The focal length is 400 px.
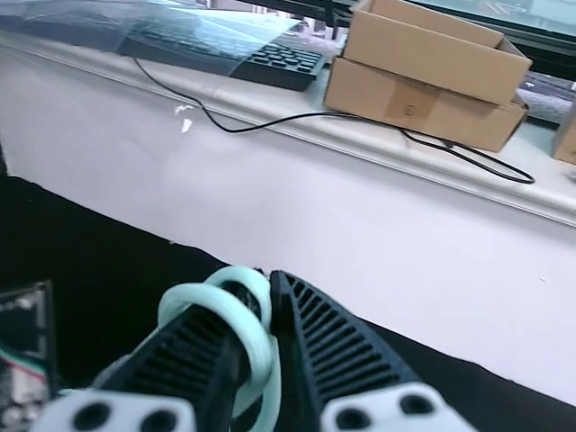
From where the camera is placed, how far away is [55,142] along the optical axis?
0.557 meters

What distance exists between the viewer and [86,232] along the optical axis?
591 millimetres

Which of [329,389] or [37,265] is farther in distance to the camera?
[37,265]

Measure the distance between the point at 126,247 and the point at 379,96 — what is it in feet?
1.352

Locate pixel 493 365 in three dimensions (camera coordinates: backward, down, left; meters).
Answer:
(-0.519, 0.191, -0.251)

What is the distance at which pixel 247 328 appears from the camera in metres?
0.105

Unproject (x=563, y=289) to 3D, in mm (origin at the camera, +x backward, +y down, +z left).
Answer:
(-427, 77, -280)

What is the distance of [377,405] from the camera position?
76mm

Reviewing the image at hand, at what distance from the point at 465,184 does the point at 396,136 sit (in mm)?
80

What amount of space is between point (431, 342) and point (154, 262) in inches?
15.34

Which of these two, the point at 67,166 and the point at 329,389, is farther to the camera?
the point at 67,166

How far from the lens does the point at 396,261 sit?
475 mm

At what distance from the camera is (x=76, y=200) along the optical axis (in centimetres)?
60.4

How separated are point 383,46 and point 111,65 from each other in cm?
27.9

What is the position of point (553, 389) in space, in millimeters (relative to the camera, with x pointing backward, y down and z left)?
(-510, 218, -323)

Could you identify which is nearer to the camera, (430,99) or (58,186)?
(430,99)

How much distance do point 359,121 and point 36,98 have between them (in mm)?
415

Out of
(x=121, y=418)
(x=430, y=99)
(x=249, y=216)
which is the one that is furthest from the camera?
(x=249, y=216)

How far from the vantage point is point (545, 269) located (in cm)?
42.1

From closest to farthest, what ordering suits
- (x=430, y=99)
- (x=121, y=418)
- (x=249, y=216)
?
(x=121, y=418)
(x=430, y=99)
(x=249, y=216)

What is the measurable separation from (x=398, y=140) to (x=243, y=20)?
26.7cm

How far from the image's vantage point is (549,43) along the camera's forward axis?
1.765 feet

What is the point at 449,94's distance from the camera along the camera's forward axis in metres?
0.359
